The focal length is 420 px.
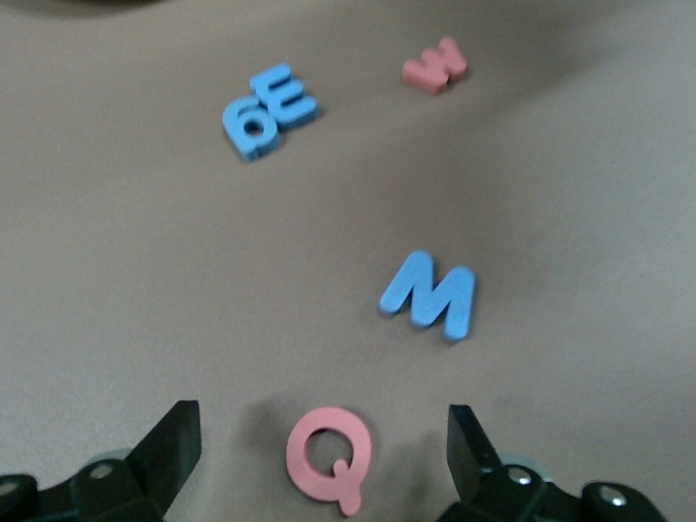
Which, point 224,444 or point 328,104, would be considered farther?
point 328,104

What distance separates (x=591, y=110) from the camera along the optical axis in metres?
0.229

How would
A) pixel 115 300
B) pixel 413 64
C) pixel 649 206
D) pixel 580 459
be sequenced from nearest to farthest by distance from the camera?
pixel 580 459, pixel 115 300, pixel 649 206, pixel 413 64

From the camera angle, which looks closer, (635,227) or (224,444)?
(224,444)

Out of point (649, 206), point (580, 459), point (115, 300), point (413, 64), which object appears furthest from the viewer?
point (413, 64)

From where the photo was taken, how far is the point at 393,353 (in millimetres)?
178

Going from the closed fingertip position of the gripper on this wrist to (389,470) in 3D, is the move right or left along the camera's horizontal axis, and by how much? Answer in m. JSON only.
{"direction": "right", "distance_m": 0.025}

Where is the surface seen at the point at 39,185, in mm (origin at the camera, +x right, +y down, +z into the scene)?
(-155, -40, 208)

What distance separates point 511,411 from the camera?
170 millimetres

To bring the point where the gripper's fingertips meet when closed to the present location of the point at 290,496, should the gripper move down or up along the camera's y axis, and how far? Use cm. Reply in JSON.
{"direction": "down", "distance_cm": 2.5}

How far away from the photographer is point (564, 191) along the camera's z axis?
0.209 m

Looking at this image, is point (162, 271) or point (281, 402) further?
point (162, 271)

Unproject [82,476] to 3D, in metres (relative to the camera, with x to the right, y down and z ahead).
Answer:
(-0.066, 0.052, 0.102)

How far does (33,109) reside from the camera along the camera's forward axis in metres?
0.226

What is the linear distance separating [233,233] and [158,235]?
0.116 feet

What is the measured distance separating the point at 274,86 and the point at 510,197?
0.138 meters

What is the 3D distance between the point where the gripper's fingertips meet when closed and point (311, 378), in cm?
1.9

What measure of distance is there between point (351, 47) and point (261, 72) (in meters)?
0.055

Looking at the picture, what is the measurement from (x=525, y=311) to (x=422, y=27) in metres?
0.180

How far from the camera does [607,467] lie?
162 mm

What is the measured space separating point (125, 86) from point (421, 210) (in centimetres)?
17.8

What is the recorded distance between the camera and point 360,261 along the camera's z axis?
0.194 m

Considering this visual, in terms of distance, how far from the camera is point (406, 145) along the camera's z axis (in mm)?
219

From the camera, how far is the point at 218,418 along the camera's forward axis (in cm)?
16.8

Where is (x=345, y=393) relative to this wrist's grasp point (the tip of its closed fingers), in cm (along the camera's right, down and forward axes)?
(0.8, -1.0, 0.8)

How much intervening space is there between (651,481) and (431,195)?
0.148m

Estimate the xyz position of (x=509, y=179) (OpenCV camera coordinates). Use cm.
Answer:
(8.0, -4.3, 21.1)
